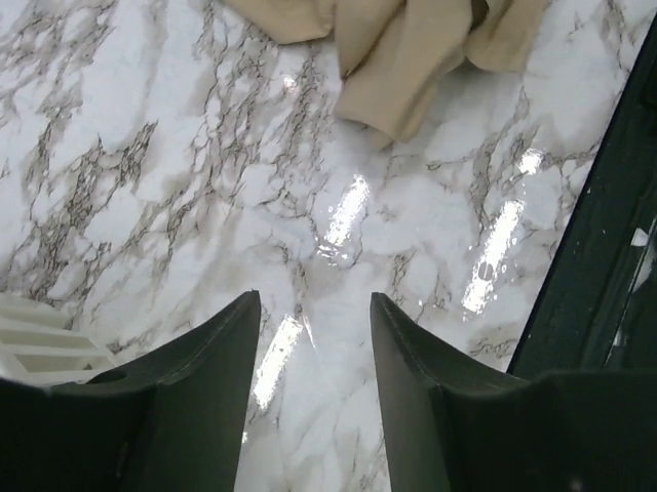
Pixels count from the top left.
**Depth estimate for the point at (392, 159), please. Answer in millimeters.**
~360 mm

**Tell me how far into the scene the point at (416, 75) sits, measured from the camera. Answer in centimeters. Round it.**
~32 cm

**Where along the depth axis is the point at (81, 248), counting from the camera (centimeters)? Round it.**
~36 cm

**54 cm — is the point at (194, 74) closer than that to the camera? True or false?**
true

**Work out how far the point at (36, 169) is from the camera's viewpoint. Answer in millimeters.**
~377 mm

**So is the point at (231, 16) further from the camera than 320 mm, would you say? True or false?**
true

